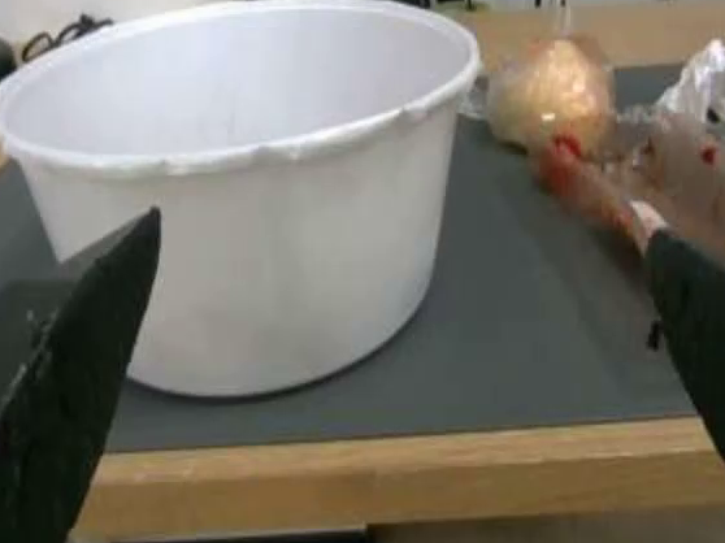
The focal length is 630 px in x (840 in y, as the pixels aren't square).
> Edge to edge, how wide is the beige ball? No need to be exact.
87mm
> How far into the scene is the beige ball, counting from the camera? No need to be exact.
445mm
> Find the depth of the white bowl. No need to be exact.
423mm
